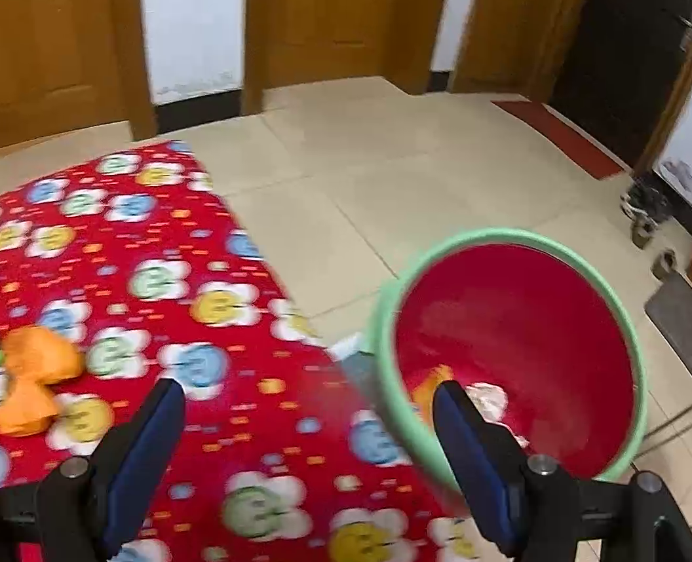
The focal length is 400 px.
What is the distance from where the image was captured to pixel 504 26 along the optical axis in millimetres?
1777

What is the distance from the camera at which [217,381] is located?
8.13 inches

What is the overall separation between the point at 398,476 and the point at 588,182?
1920 millimetres

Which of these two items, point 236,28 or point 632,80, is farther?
point 632,80

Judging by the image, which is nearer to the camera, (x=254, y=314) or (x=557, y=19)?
(x=254, y=314)

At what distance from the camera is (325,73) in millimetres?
1797

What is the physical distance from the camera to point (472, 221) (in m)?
1.258

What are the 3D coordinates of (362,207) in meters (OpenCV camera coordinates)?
(0.052, -0.224, 1.215)

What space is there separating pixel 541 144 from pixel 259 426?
2064mm

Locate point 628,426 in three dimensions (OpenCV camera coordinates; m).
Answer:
(0.226, 0.114, 0.246)

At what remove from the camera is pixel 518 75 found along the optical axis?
212.5 cm

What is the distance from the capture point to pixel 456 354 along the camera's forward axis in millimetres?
462

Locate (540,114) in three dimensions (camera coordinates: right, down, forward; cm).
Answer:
(119.8, -99.6, 209.9)

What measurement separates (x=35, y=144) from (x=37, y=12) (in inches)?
22.72

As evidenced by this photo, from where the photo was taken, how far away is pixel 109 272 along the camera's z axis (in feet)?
0.794

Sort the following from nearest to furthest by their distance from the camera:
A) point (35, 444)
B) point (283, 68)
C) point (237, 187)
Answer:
1. point (35, 444)
2. point (237, 187)
3. point (283, 68)

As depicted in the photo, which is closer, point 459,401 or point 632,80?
point 459,401

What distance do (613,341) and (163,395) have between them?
36.6cm

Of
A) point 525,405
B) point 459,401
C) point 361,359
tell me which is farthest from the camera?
point 525,405

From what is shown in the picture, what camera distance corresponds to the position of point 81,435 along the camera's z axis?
6.62 inches

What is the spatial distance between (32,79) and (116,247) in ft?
5.009

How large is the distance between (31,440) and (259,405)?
135 mm

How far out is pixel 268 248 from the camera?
1048 mm
